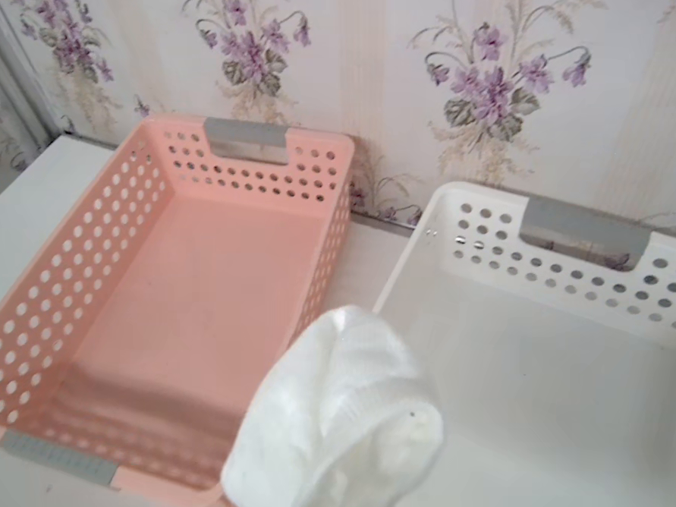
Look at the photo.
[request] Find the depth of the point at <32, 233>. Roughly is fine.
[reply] It's roughly 0.52m from the lens.
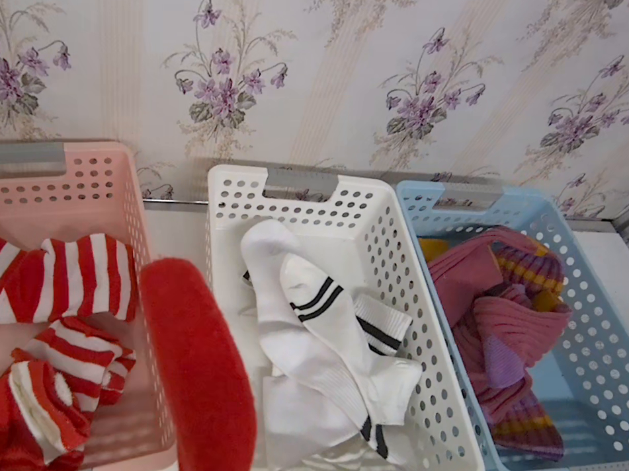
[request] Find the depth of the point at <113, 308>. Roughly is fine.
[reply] It's roughly 0.38m from the lens.
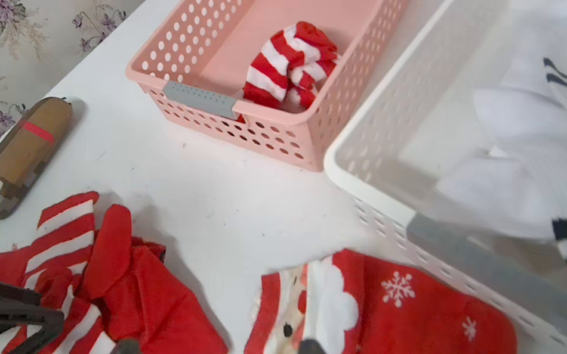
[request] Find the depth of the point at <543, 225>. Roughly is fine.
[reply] It's roughly 0.26m from the lens.
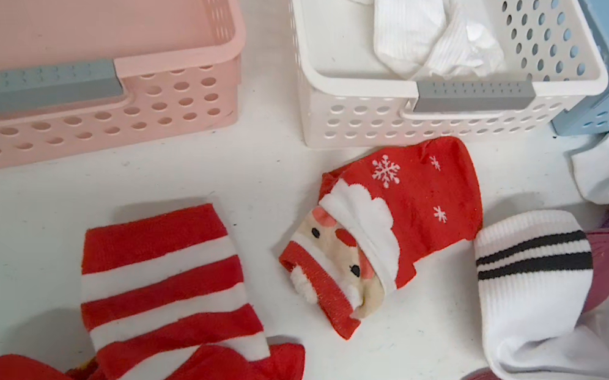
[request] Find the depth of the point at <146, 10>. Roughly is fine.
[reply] It's roughly 0.34m from the lens.
